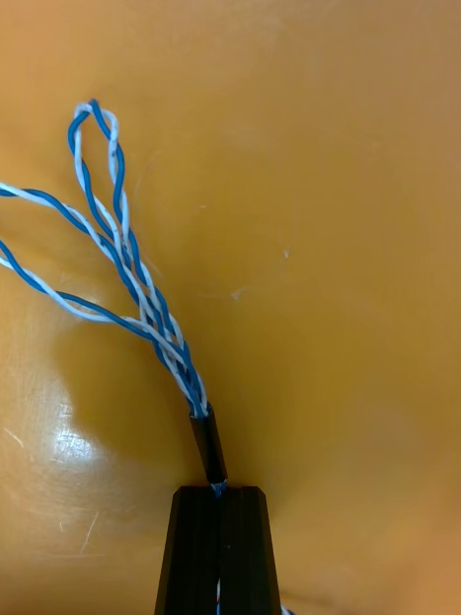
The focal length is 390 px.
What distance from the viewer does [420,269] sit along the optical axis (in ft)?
0.271

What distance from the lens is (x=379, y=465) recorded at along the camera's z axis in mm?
100

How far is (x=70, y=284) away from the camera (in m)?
0.082

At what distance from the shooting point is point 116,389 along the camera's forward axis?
0.090 metres

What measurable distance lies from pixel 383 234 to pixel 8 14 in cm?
7.9

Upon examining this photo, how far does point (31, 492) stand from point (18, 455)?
12 mm

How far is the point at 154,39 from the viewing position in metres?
0.068

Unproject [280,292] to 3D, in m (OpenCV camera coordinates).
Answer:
(0.011, -0.003, 0.083)

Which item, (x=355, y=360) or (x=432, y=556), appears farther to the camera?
(x=432, y=556)

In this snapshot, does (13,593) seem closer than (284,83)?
No

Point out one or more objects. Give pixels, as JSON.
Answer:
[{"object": "blue-white cable", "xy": [131, 279]}]

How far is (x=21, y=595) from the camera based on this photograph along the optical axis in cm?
11.0

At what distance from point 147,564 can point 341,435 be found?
0.066 meters

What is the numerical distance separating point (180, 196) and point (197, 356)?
0.035 metres

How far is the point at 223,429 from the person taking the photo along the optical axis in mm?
95

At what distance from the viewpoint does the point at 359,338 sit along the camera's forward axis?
8.7 centimetres

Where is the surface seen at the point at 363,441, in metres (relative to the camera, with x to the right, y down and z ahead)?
(0.033, 0.033, 0.097)

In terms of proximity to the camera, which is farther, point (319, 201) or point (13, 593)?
point (13, 593)
